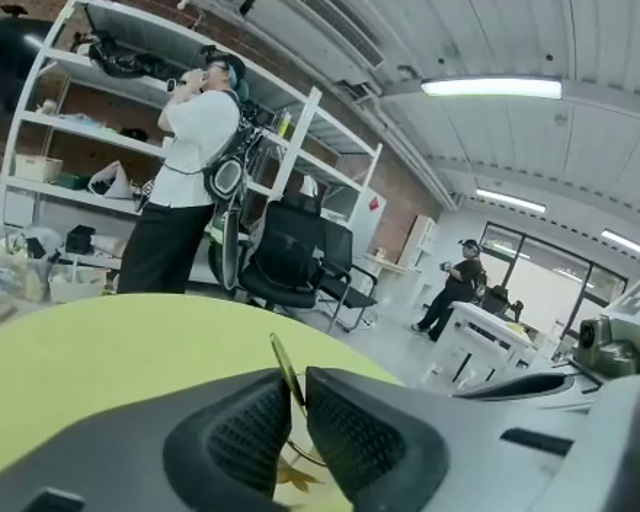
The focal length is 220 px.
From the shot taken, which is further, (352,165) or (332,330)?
(352,165)

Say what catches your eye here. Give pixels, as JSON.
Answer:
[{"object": "thin golden spoon", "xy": [281, 361]}]

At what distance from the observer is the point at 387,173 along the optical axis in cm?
401.9

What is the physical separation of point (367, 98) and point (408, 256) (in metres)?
3.565

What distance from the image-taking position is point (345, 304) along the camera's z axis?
1.932 meters

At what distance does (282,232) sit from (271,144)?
904 millimetres

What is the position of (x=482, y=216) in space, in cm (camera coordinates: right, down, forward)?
(409.6, -101.6, 490.1)

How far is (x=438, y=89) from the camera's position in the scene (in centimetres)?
181.9

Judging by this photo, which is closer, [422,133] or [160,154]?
[160,154]

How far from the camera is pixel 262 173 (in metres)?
2.466

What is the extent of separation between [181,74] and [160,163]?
0.913 m

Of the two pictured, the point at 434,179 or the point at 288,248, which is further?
the point at 434,179

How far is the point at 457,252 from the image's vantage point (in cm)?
516.6

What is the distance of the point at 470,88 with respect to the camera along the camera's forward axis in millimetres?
1587

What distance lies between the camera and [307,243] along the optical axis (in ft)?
6.380

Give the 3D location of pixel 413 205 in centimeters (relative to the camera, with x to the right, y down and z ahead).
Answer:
(218.9, -116.9, 491.0)

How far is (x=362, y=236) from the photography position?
306.5 cm

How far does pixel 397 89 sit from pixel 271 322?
337.8cm
